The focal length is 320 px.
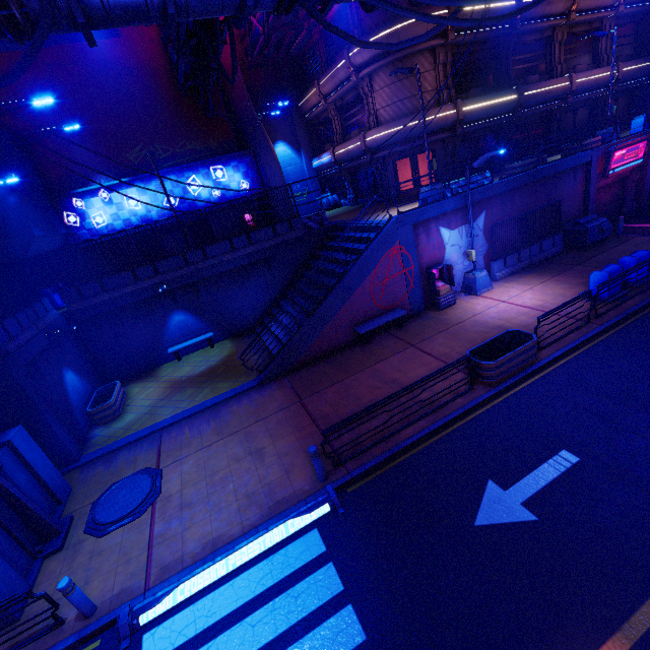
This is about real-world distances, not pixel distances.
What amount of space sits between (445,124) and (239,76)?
48.3 ft

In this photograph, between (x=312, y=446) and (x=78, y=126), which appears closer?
(x=312, y=446)

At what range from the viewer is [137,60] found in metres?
19.4

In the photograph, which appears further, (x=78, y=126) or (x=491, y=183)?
(x=78, y=126)

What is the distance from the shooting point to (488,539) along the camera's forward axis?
20.6 feet

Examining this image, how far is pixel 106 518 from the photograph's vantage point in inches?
348

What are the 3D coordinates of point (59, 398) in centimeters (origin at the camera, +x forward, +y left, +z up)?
(1223, 999, -277)

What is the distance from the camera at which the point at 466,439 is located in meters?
8.53

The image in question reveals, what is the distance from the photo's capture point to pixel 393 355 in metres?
12.8

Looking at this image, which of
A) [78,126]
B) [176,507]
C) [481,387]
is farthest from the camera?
[78,126]

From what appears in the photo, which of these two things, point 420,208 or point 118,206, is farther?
point 118,206

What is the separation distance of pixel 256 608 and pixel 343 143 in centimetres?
2659

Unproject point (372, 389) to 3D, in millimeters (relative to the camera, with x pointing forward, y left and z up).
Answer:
(11172, -1623, -2217)

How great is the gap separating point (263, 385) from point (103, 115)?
766 inches

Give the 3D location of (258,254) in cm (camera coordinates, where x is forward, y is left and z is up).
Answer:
(1819, 372, 395)

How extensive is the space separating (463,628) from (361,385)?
22.8 ft

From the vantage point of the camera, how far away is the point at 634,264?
496 inches

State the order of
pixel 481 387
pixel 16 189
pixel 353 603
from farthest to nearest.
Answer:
pixel 16 189 → pixel 481 387 → pixel 353 603

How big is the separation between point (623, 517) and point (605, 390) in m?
3.89

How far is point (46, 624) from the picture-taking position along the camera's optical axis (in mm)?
6801

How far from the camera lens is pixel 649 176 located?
19969mm

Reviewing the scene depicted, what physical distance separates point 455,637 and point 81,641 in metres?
7.10

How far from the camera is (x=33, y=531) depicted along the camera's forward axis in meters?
8.39
